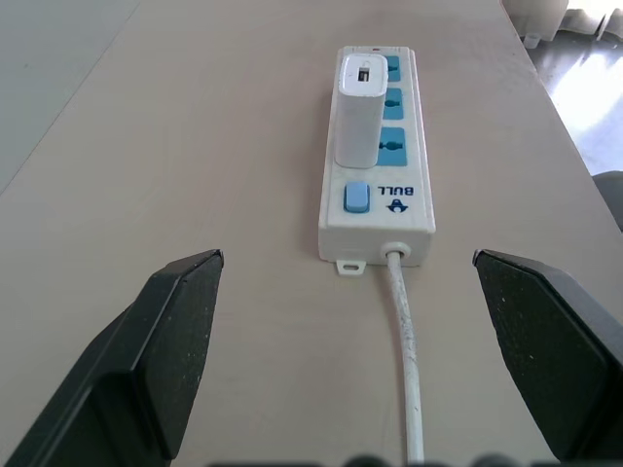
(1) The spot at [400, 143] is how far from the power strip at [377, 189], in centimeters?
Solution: about 3.6 cm
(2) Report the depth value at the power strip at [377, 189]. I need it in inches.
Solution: about 7.5 in
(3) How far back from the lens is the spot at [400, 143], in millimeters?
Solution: about 209 mm
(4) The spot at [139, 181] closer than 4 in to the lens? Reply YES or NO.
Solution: NO
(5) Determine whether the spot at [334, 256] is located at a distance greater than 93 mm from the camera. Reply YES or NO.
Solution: YES
